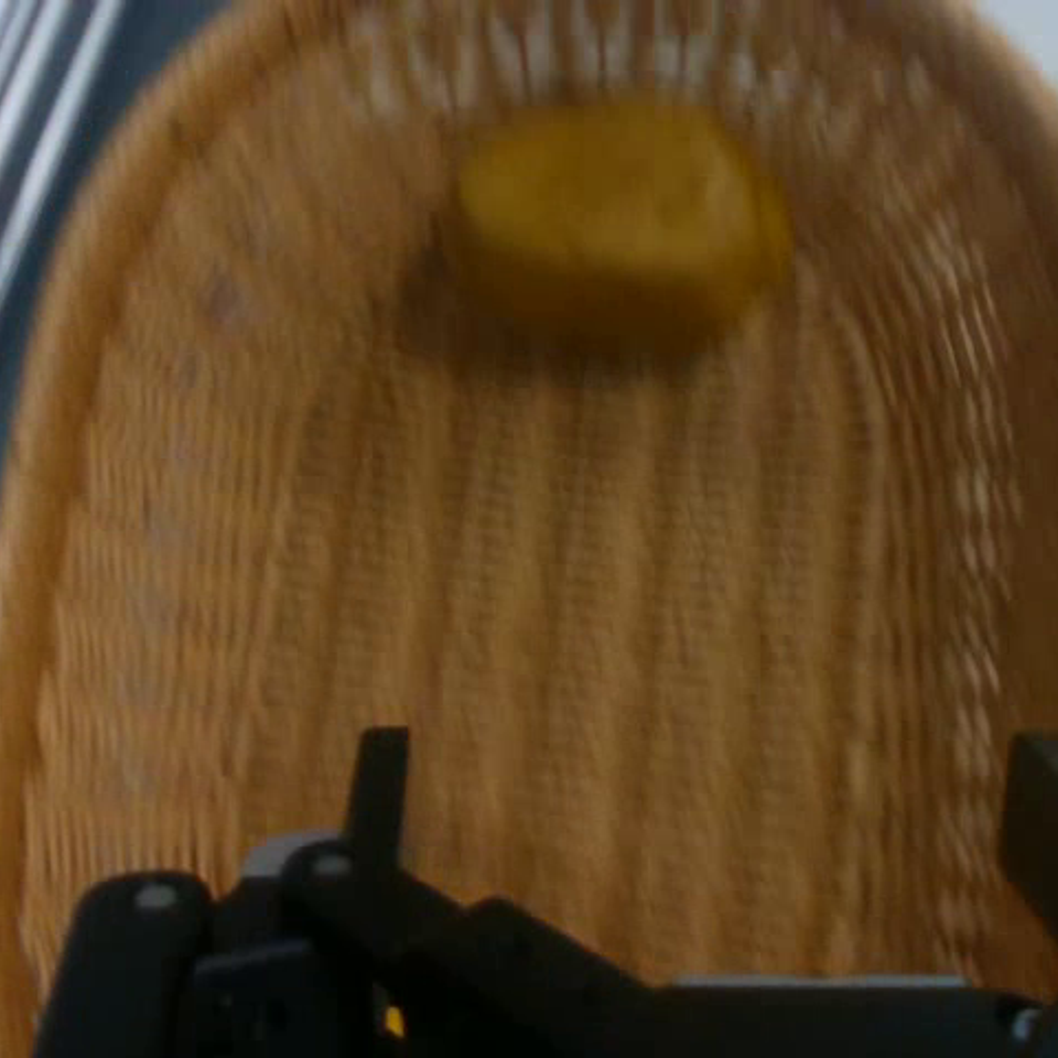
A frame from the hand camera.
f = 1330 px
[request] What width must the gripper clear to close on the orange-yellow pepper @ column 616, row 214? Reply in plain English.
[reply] 8.7 centimetres wide.
